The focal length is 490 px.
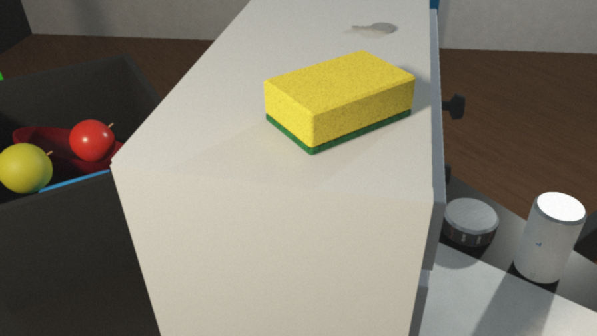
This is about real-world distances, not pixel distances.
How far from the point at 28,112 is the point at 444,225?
78.3 centimetres

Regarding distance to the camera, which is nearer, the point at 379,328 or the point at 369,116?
the point at 369,116

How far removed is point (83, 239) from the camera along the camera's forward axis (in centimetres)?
68.5

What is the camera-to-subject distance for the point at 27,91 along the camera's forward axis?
3.008 ft

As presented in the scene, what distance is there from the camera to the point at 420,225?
0.322 meters

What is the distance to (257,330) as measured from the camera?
428 millimetres

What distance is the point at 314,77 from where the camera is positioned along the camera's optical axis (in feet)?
1.231

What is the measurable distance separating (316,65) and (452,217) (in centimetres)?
47.7

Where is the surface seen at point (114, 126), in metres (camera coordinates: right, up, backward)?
(-0.386, 0.087, -1.037)

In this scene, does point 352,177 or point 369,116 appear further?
point 369,116

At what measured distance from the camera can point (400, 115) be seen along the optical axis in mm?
387

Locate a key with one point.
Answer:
(377,28)

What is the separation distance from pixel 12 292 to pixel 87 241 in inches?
4.58

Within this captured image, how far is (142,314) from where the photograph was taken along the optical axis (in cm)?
68.4

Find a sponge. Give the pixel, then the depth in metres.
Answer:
[338,100], 0.346 metres

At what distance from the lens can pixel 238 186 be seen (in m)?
0.334

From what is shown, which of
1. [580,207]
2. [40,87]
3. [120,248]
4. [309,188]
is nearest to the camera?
[309,188]

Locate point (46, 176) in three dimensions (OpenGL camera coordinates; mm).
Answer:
(-356, -12, -700)

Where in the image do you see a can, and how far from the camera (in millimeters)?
[549,237], 662 millimeters

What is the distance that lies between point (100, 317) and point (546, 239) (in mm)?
615
